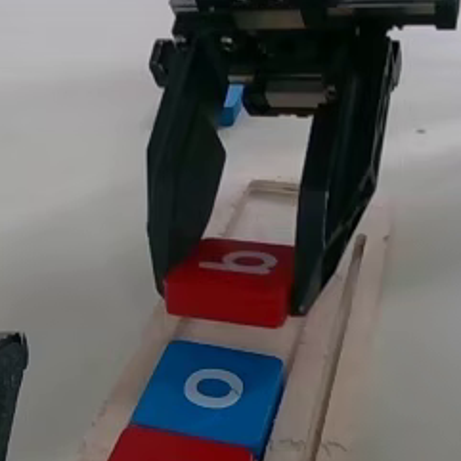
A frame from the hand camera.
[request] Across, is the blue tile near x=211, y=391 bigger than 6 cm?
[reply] no
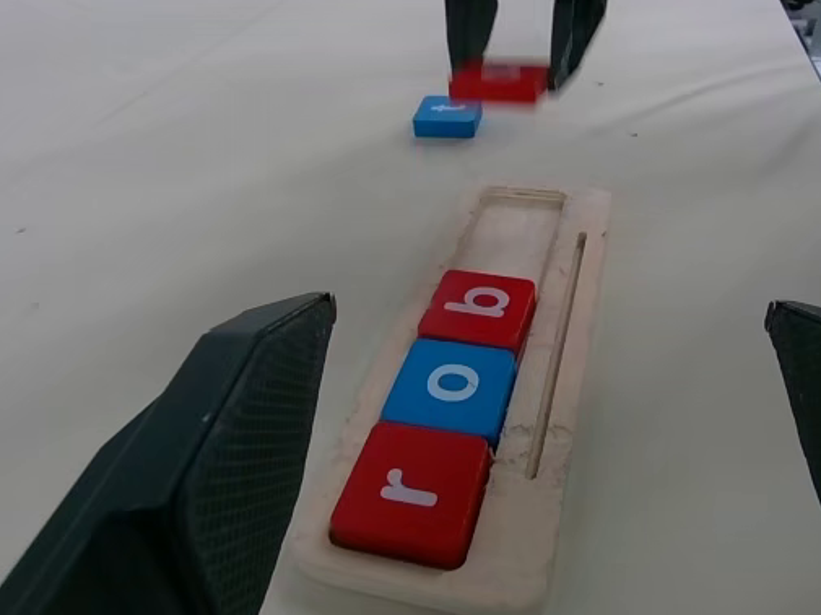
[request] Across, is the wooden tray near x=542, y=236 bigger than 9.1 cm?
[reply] no
